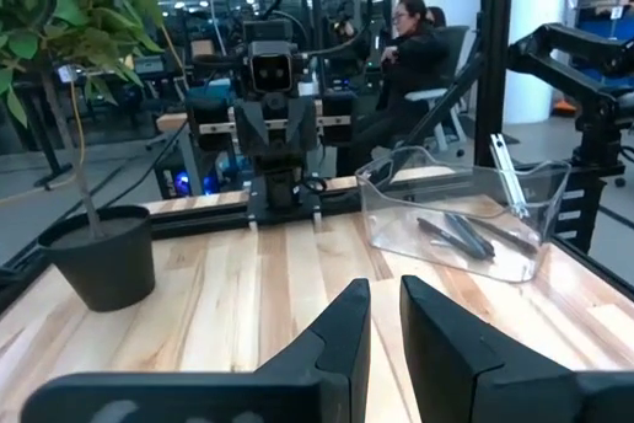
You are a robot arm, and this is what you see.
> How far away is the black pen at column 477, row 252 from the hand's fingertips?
Approximately 405 millimeters.
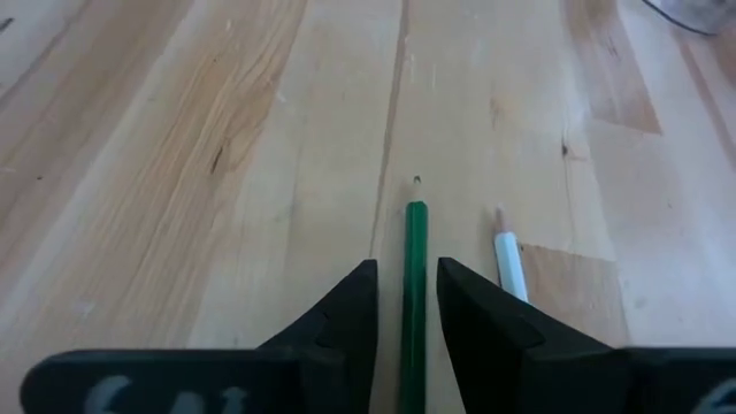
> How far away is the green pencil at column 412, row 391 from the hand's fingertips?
Approximately 31 millimeters.
